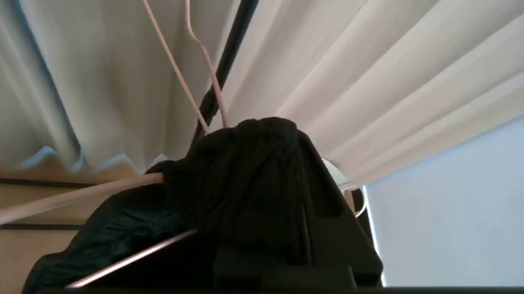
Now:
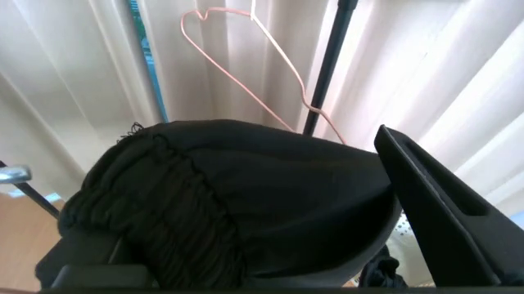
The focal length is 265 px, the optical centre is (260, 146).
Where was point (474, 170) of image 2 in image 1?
[372, 134]
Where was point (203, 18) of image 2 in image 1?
out of view
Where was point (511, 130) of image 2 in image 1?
[408, 102]
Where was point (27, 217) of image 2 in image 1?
out of view
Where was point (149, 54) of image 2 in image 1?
out of view
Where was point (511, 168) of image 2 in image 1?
[398, 136]
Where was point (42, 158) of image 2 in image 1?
out of view
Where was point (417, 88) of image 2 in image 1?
[345, 44]
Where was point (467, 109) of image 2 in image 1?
[381, 76]
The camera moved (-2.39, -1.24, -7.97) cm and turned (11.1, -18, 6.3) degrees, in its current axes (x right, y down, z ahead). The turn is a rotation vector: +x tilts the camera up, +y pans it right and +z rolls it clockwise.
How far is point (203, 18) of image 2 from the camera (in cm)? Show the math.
Same point in image 1: out of view, so can't triangulate
Depth by eye ≈ 52.2 cm
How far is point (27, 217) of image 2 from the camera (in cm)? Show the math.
Same point in image 1: out of view, so can't triangulate
Depth by eye ≈ 125.5 cm
